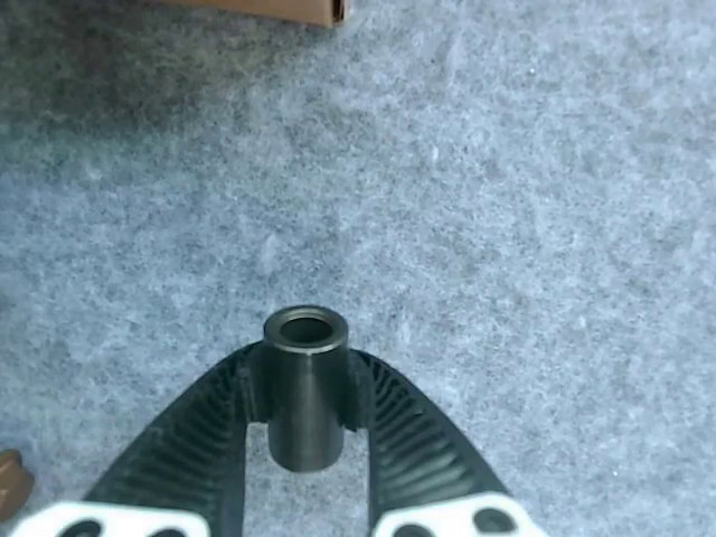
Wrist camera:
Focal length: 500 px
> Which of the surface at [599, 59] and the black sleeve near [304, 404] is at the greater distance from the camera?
the surface at [599, 59]
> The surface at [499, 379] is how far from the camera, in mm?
142 mm
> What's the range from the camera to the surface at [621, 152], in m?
0.139 m
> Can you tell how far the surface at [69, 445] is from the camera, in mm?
145 mm
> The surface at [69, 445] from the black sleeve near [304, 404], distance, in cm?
8.4 cm
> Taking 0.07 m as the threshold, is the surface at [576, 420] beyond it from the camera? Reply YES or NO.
YES
